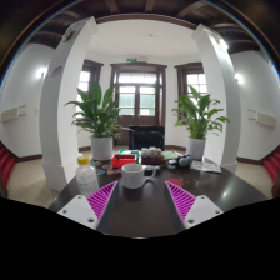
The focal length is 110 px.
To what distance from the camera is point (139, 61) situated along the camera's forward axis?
306.1 centimetres

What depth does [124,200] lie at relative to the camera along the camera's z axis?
1.118 ft

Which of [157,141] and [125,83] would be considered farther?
[125,83]

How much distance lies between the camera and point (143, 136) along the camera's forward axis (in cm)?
120.1

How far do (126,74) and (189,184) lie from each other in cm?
401.3

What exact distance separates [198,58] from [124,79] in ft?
9.092

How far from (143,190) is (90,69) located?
4132mm

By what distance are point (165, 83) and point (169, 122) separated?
134.1 centimetres

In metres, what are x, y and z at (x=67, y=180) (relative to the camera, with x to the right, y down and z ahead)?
(-0.971, 0.542, 1.122)

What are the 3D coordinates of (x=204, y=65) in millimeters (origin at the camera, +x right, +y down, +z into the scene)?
(1055, -1220, 1234)

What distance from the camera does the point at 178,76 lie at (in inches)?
124.76

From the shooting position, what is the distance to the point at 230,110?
3.380ft

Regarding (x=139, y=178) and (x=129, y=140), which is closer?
(x=139, y=178)

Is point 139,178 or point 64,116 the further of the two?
point 64,116

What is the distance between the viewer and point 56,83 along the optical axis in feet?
2.920

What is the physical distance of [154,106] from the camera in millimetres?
3725

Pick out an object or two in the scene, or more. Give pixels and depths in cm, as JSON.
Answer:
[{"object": "yellow-green cap", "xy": [83, 160], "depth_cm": 27.4}, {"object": "white mug", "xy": [133, 175], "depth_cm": 40.3}, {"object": "dark table", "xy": [138, 212], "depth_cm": 28.1}, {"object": "dark round vessel", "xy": [153, 156], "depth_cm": 70.8}]

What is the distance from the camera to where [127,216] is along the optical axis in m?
0.264
